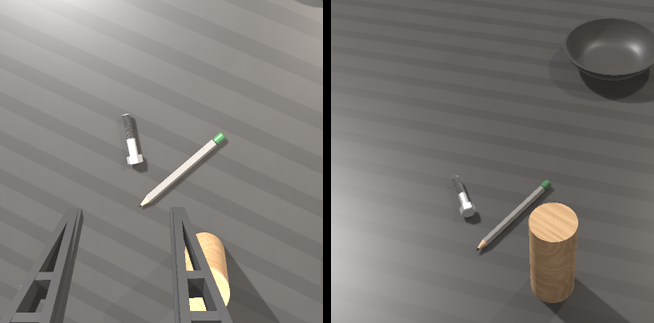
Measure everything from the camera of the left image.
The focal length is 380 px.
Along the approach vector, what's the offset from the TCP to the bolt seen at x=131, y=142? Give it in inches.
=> That'd be 7.7 inches.
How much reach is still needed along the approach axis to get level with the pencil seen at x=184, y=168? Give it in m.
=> Approx. 0.179 metres.
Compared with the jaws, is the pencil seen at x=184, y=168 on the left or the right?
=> My answer: right.
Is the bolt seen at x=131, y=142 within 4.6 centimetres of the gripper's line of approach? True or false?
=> False.
